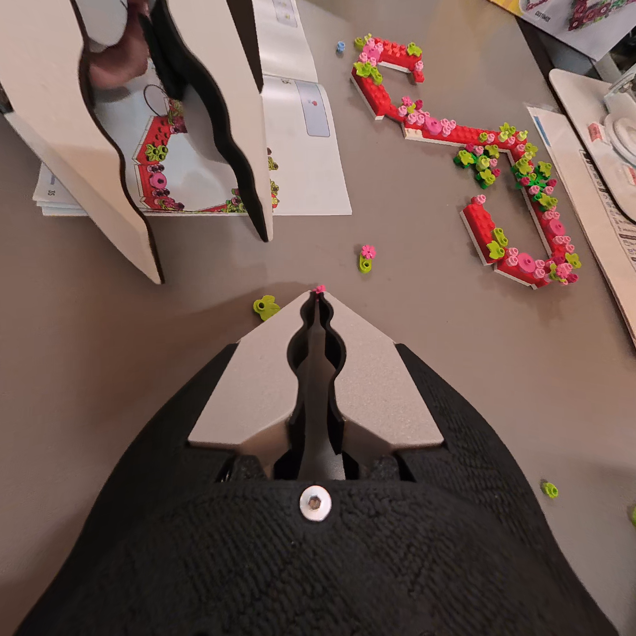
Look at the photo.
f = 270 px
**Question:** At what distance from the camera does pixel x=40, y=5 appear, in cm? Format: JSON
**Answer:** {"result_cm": 7.6}

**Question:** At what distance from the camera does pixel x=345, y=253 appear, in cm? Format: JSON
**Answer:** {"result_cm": 17.5}

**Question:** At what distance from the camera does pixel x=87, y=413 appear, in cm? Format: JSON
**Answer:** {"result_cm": 11.5}

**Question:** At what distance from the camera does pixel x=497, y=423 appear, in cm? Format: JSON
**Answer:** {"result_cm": 16.6}

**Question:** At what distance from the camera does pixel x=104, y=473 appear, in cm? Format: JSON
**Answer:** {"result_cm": 11.0}

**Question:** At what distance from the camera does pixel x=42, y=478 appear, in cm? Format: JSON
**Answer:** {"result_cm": 10.5}

